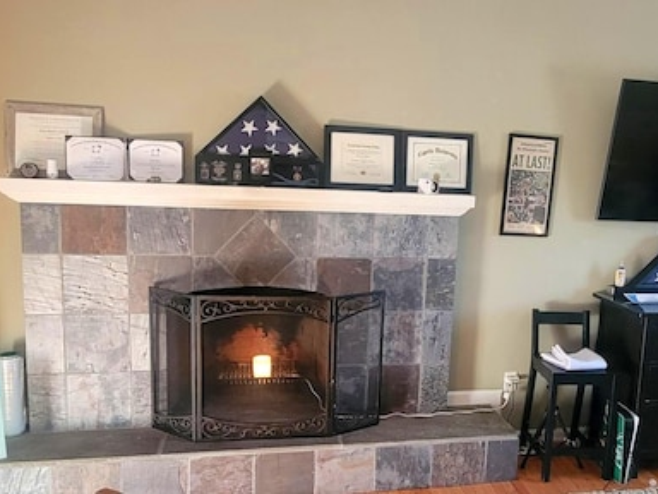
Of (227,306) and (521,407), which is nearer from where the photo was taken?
(227,306)

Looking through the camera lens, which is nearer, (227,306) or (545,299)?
(227,306)

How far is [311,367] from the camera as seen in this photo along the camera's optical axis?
2831 millimetres

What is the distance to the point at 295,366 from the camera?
2872 millimetres

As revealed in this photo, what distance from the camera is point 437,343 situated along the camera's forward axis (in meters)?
2.84

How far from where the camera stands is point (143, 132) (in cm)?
271

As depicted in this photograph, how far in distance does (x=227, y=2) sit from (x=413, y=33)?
2.87ft

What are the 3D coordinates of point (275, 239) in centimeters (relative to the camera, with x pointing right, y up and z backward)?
(-24, 4, -269)

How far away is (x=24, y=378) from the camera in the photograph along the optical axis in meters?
2.69

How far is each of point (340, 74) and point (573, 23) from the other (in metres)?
1.22

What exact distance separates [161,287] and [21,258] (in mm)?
618

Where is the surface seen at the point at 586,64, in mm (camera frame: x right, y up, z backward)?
(1327, 941, -2796)

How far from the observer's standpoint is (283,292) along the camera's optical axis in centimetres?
269

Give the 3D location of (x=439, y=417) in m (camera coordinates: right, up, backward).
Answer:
(0.57, -0.87, -2.85)

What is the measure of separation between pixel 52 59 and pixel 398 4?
157cm

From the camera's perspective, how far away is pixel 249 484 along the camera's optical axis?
2.53m

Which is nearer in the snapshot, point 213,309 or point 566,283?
point 213,309

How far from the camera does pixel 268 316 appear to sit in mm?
2796

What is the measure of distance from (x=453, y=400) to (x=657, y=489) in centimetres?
105

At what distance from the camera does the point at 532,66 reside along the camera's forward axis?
9.15 ft

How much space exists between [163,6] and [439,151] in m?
1.42
